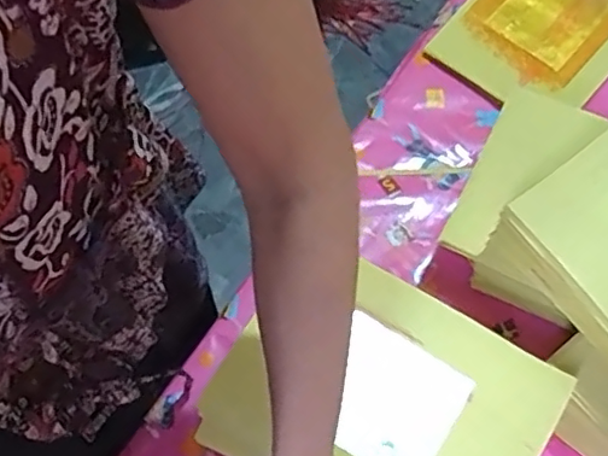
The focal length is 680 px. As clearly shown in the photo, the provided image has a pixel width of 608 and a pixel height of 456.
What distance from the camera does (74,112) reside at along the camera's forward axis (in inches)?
11.01

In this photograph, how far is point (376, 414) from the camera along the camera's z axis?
0.49 meters

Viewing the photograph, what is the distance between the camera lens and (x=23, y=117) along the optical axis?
0.811ft

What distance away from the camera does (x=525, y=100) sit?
661 millimetres

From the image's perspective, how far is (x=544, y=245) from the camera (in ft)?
1.63

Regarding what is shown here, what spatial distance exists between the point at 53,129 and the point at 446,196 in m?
0.46

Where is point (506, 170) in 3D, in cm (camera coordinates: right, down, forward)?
(18.6, -5.0, 64.6)

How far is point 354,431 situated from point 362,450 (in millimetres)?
15

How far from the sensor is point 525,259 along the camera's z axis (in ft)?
1.76

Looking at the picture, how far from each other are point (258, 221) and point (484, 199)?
34.9cm

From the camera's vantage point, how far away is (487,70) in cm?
69.9

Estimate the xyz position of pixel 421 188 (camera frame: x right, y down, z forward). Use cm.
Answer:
(11.2, -3.5, 66.9)

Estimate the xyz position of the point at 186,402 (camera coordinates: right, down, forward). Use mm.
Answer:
(-103, 154, 582)

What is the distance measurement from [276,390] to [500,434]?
0.19m

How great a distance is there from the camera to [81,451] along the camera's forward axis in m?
0.88

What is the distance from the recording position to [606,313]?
47.4 centimetres

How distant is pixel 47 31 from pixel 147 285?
24.0cm
